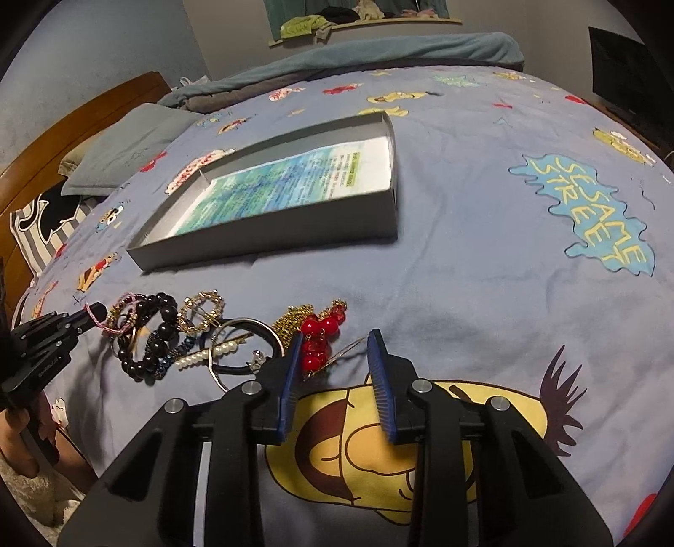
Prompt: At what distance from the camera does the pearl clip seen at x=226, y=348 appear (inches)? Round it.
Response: 6

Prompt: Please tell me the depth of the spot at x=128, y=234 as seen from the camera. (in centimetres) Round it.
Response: 35

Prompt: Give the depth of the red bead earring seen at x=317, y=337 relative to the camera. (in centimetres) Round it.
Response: 12

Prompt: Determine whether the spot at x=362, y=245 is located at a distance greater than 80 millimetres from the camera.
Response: Yes

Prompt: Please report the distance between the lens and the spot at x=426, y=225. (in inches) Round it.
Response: 7

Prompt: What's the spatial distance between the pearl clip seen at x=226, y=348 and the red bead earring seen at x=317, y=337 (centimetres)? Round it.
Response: 6

